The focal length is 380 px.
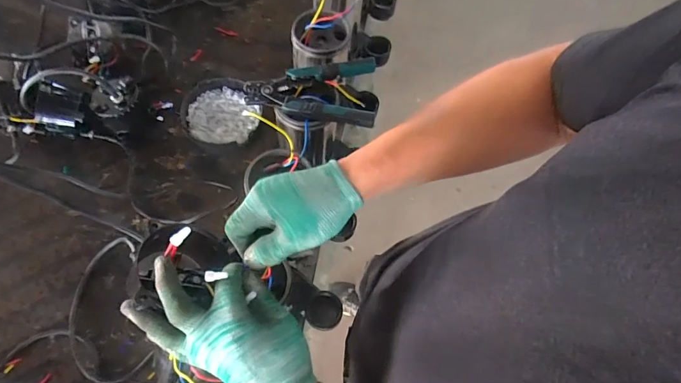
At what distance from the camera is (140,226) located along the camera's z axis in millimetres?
627

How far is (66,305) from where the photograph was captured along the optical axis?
1.823 feet

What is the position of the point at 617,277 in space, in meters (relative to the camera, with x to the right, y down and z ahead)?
(0.133, 0.042, 0.196)

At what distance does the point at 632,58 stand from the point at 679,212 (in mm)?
175

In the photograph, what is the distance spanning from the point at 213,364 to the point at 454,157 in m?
0.302

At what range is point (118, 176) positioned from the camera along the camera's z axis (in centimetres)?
64.9

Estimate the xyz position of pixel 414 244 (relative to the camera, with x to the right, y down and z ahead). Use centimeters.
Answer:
(8.6, 6.3, 46.0)

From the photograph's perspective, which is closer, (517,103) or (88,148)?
(517,103)

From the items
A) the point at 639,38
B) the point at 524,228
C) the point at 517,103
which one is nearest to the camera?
the point at 524,228

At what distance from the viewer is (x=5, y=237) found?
1.938ft

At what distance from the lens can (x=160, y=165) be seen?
67.3 centimetres

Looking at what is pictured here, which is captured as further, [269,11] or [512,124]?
[269,11]

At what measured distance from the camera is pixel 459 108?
0.383 meters

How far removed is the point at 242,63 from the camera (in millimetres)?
807

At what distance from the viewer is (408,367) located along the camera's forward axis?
315mm

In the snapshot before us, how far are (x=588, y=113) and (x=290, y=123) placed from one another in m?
0.332

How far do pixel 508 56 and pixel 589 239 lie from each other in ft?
7.923

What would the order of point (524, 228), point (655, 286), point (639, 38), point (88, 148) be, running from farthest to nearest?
point (88, 148) → point (639, 38) → point (524, 228) → point (655, 286)

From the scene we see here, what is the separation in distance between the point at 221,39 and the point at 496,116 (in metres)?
0.651

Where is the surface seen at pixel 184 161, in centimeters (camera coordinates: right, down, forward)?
(-29.2, -5.6, 69.1)

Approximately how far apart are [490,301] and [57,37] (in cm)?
92.7

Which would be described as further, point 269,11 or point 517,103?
point 269,11

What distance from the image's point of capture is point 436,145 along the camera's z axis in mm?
374
